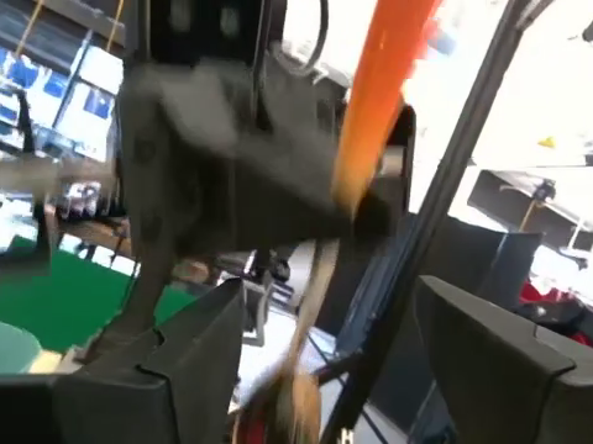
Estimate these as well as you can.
Input: So which is further, the orange bar located at x=387, y=86 or the surface at x=497, y=169?
Output: surface at x=497, y=169
Input: How far is the surface at x=454, y=130 from me, looking through this camera in millimeters? Number only.
Output: 634
Input: Can you tell if the surface at x=566, y=206 is closer to the camera than the surface at x=29, y=304?
Output: no
Input: From the camera, how far is the surface at x=499, y=36 in millimeters? Number only.
Output: 600
